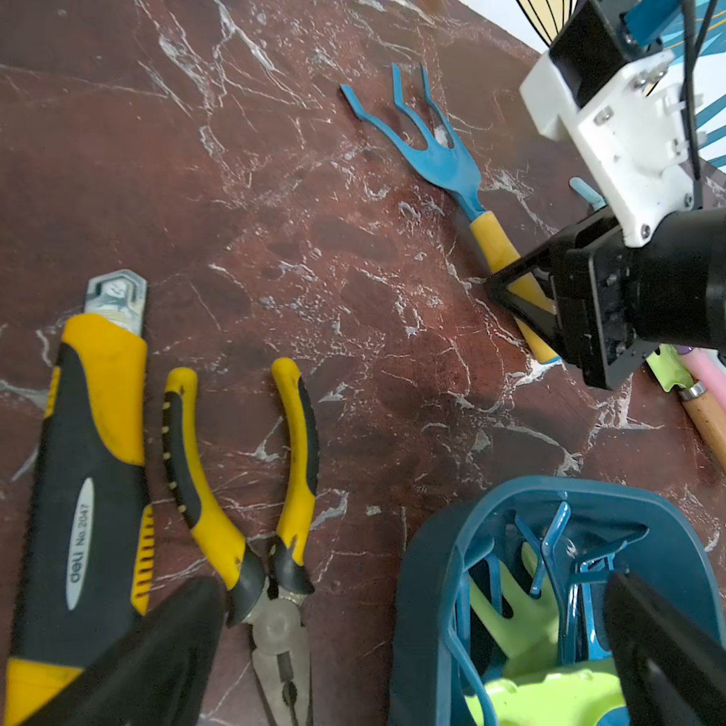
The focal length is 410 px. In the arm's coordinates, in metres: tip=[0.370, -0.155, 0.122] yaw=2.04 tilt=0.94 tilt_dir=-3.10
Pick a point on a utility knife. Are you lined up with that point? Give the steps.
Utility knife: pixel (95, 471)
Going straight down, the gripper lands at: (304, 561)
Offset right in the picture ~ -0.078 m
Offset up in the picture ~ 0.030 m
Picture right, in the arm's axes = (cos(yaw), sin(yaw)) = (cos(2.04), sin(2.04)) = (-0.452, 0.892)
Picture up, in the arm's axes = (-sin(yaw), cos(yaw)) = (-0.892, -0.452)
Move = offset right * picture right + offset up * picture up = -0.078 * (-0.452, 0.892) + 0.030 * (-0.892, -0.452) = (0.008, -0.083) m
New position = tip + move = (0.370, -0.155) + (0.008, -0.083) = (0.378, -0.238) m
Distance to move = sqrt(0.008**2 + (-0.083)**2) = 0.083 m
Lined up (within 0.02 m)? 0.083 >= 0.02, so no
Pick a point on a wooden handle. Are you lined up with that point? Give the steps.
Wooden handle: pixel (719, 434)
Going straight down, the gripper lands at: (304, 561)
Offset right in the picture ~ 0.332 m
Offset up in the picture ~ 0.077 m
Picture right, in the arm's axes = (cos(yaw), sin(yaw)) = (cos(2.04), sin(2.04)) = (-0.452, 0.892)
Picture up, in the arm's axes = (-sin(yaw), cos(yaw)) = (-0.892, -0.452)
Move = offset right * picture right + offset up * picture up = 0.332 * (-0.452, 0.892) + 0.077 * (-0.892, -0.452) = (-0.219, 0.261) m
New position = tip + move = (0.370, -0.155) + (-0.219, 0.261) = (0.151, 0.106) m
Distance to move = sqrt((-0.219)**2 + 0.261**2) = 0.341 m
Lined up (within 0.02 m)? 0.341 >= 0.02, so no
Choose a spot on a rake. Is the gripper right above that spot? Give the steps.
Rake: pixel (436, 156)
Going straight down, the gripper lands at: (304, 561)
Offset right in the picture ~ 0.072 m
Offset up in the picture ~ 0.240 m
Picture right, in the arm's axes = (cos(yaw), sin(yaw)) = (cos(2.04), sin(2.04)) = (-0.452, 0.892)
Picture up, in the arm's axes = (-sin(yaw), cos(yaw)) = (-0.892, -0.452)
Move = offset right * picture right + offset up * picture up = 0.072 * (-0.452, 0.892) + 0.240 * (-0.892, -0.452) = (-0.247, -0.044) m
New position = tip + move = (0.370, -0.155) + (-0.247, -0.044) = (0.123, -0.199) m
Distance to move = sqrt((-0.247)**2 + (-0.044)**2) = 0.251 m
Lined up (within 0.02 m)? 0.251 >= 0.02, so no
